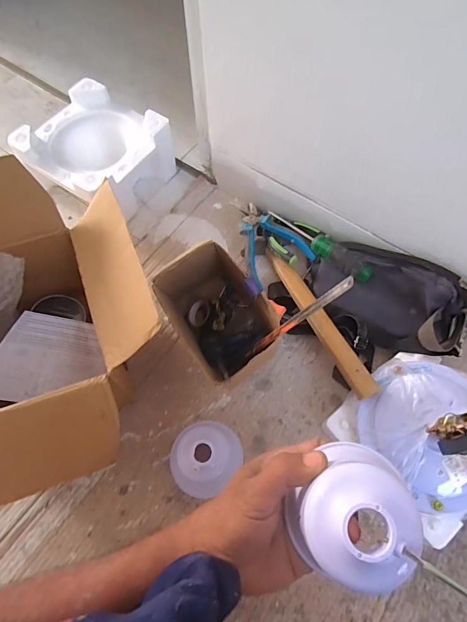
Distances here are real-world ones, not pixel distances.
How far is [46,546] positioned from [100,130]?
25.90 inches

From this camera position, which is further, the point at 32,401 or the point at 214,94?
the point at 214,94

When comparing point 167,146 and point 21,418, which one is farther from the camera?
point 167,146

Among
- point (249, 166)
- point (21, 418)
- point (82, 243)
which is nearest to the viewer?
point (21, 418)

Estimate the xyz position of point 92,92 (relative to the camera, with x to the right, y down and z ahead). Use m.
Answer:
(-0.253, -0.393, 0.689)

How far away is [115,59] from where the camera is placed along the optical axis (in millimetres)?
889

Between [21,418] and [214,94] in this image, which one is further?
[214,94]

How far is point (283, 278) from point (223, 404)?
0.738ft

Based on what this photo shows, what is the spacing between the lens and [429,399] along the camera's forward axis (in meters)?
0.505

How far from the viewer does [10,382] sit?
526 millimetres

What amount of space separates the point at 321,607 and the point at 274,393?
0.268 meters

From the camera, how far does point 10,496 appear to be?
415 millimetres

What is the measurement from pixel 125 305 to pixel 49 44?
31.96 inches

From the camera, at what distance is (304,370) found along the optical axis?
1.973 feet

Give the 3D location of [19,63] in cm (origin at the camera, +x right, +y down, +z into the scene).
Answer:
(-48.8, -56.7, 87.4)

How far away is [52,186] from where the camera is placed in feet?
2.366

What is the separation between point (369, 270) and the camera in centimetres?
58.3

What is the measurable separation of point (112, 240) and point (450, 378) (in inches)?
18.91

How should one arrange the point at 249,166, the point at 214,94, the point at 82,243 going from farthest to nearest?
the point at 249,166, the point at 214,94, the point at 82,243

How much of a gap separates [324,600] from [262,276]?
46.0cm

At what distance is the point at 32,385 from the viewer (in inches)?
20.97

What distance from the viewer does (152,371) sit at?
594 mm

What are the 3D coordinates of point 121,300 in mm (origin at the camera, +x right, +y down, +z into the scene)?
(-124, -12, 426)
